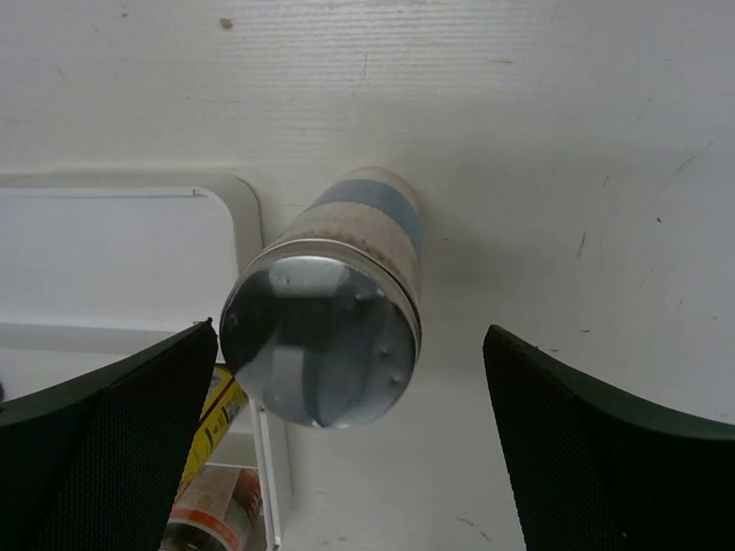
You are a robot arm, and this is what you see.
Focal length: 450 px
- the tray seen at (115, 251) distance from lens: 29 cm.
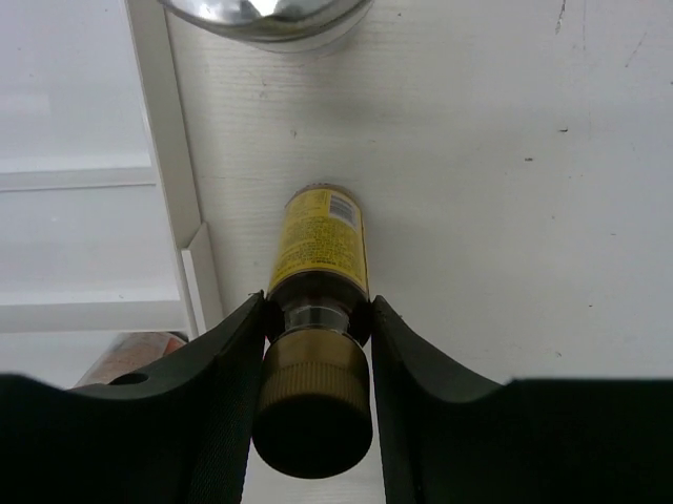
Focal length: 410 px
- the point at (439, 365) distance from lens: 9 cm.
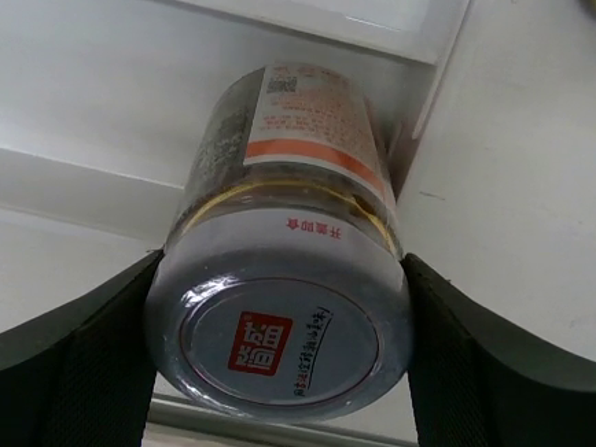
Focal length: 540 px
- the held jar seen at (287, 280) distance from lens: 11 cm.
